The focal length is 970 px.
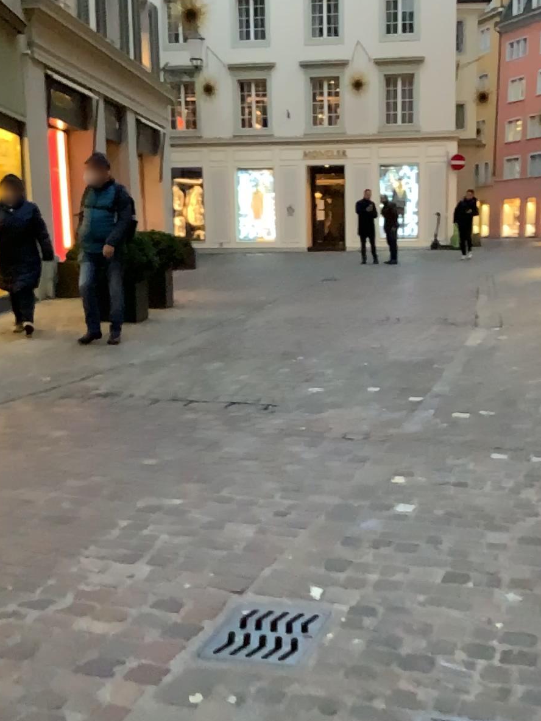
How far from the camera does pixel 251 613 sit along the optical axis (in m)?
2.95

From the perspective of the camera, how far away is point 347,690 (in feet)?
8.07

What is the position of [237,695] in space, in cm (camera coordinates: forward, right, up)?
(247, -8, -86)

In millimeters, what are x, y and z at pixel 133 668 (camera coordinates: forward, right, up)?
(2619, -369, -830)

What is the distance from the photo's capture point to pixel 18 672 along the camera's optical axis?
8.54 feet

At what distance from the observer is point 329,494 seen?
404 centimetres

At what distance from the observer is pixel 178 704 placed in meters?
2.43

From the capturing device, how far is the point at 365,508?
3862 millimetres

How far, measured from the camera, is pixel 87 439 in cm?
501

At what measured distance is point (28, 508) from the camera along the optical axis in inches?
157

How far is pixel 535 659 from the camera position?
8.39ft

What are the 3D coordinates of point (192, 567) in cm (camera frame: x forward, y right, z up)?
(330, -26, -71)
